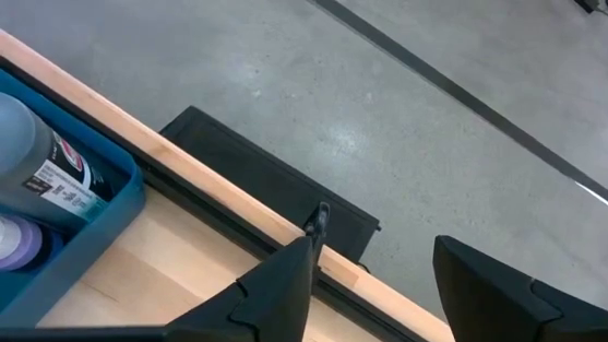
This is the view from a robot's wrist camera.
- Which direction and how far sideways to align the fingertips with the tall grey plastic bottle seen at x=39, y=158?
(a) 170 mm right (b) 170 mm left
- b
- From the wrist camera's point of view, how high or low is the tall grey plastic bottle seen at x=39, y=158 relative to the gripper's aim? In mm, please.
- 8 mm up
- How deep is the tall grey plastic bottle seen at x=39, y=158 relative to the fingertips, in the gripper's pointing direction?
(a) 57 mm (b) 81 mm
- b
